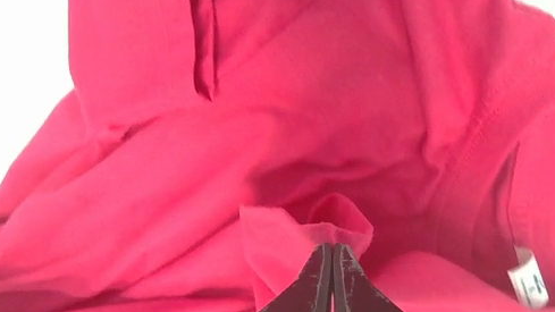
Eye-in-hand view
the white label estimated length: 3.3 centimetres
